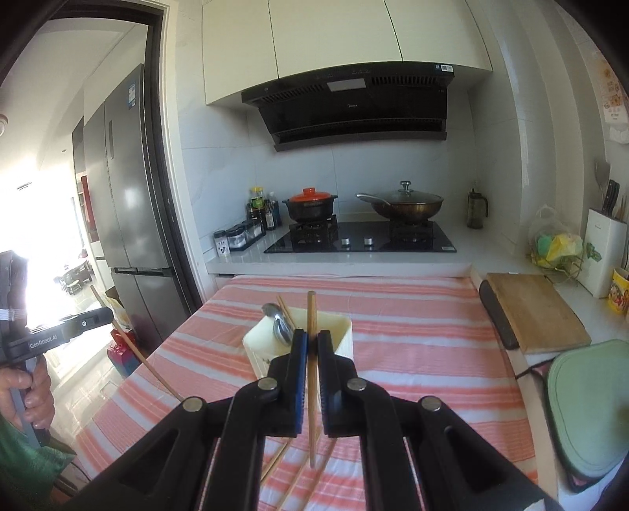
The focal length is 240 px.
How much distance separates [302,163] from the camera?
1241mm

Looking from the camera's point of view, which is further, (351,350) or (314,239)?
(314,239)

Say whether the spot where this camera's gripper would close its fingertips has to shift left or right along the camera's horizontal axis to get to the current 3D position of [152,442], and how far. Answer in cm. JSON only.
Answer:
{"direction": "left", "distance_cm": 4.4}

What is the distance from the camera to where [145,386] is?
0.423m

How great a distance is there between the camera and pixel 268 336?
423mm

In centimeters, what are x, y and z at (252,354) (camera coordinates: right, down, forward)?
(-9.2, 13.3, 36.5)

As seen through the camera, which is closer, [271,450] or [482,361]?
[271,450]

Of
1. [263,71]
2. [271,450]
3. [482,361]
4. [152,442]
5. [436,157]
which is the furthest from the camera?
[436,157]

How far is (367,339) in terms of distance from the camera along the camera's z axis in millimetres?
518

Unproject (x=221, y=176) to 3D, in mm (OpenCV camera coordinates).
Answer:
(-432, -461, 1048)

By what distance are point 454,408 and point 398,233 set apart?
2.393 ft

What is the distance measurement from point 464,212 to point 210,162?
129.6 centimetres

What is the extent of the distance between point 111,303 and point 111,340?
311mm

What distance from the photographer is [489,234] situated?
87.6cm

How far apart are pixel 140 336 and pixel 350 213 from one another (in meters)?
1.762

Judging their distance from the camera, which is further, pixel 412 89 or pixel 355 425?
pixel 412 89

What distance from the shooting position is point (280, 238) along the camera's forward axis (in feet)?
3.789

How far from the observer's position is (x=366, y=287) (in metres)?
0.728

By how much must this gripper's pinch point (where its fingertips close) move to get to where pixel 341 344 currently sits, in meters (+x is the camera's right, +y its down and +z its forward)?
(0.045, 0.072, 0.220)

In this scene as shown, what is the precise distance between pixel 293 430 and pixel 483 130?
50.29 inches

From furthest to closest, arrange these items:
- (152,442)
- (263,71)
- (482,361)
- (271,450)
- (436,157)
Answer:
(436,157) > (263,71) > (482,361) > (271,450) > (152,442)

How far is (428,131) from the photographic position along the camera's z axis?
89.9 centimetres

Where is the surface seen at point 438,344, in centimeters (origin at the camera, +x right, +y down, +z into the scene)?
(27.7, 15.8, 45.3)

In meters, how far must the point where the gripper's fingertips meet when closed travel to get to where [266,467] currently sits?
0.299

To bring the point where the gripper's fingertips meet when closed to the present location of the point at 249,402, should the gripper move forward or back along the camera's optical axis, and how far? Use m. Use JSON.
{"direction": "back", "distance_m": 0.065}

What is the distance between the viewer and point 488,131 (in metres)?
0.705

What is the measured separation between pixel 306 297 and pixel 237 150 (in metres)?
0.930
